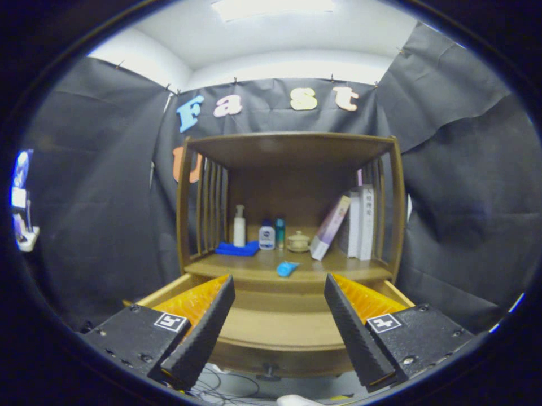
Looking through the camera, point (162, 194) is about 1.15 m away.
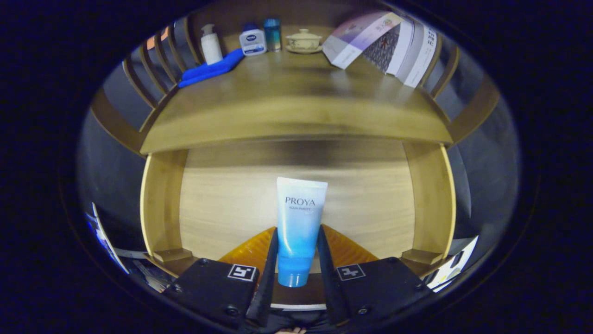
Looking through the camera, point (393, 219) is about 0.21 m away.
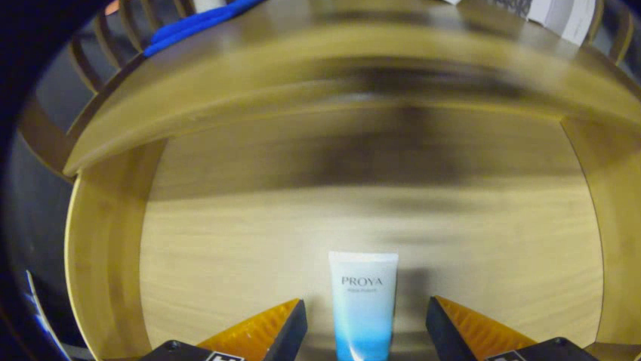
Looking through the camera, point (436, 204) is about 0.16 m away.
